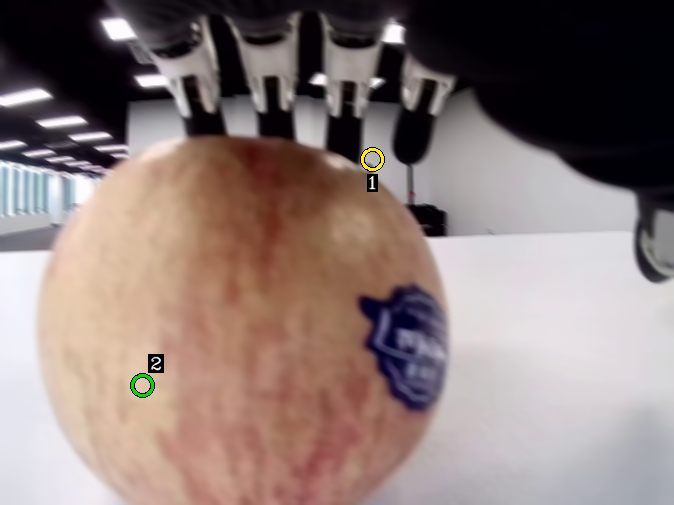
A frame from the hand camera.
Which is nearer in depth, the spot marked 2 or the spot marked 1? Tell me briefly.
Closer: the spot marked 2
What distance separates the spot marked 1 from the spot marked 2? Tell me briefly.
Roughly 216.6 inches in a straight line.
